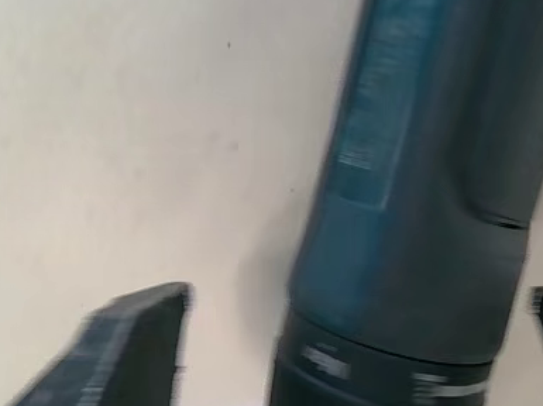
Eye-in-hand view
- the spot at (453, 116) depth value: 3.3 in
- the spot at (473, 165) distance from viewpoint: 3.3 in
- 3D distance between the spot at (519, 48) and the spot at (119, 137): 3.4 in
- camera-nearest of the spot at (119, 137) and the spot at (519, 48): the spot at (519, 48)
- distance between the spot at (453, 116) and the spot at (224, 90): 2.1 in
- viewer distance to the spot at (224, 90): 4.7 in
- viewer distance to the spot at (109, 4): 4.9 in
